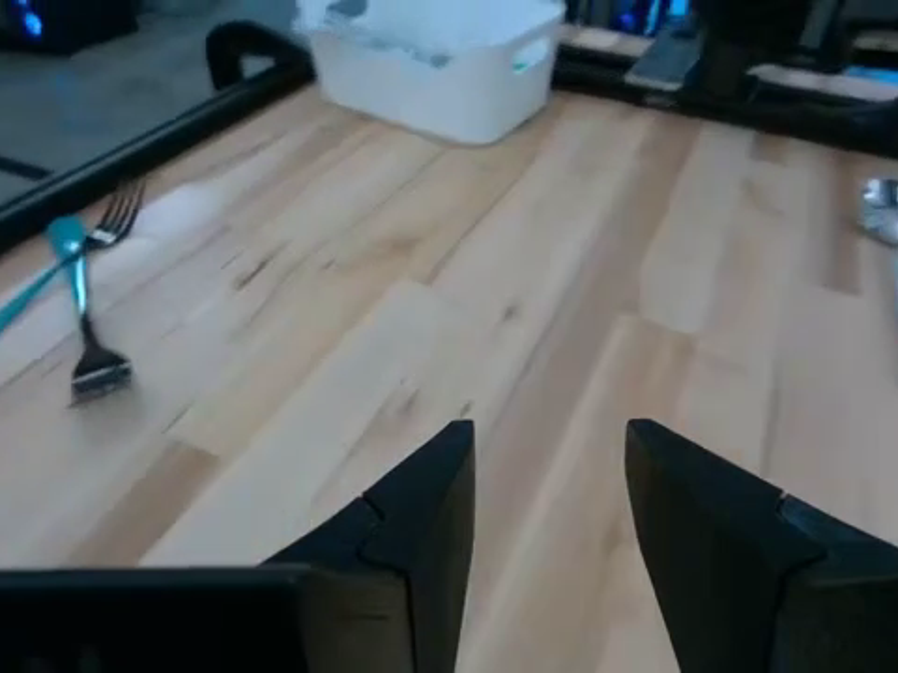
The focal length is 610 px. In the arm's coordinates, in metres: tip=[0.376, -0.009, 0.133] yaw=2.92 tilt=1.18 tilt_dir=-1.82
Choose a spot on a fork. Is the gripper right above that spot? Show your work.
Fork: pixel (83, 300)
Spot straight below the gripper: below the picture
Offset right in the picture ~ -0.234 m
Offset up in the picture ~ 0.197 m
Picture right, in the arm's axes = (cos(yaw), sin(yaw)) = (cos(2.92), sin(2.92)) = (-0.976, 0.220)
Picture up, in the arm's axes = (-sin(yaw), cos(yaw)) = (-0.220, -0.976)
Move = offset right * picture right + offset up * picture up = -0.234 * (-0.976, 0.220) + 0.197 * (-0.220, -0.976) = (0.185, -0.244) m
Target = tip + move = (0.376, -0.009) + (0.185, -0.244) = (0.561, -0.253) m
Length of the move = sqrt(0.185**2 + (-0.244)**2) = 0.306 m
Lined up (within 0.02 m)? 0.306 >= 0.02, so no
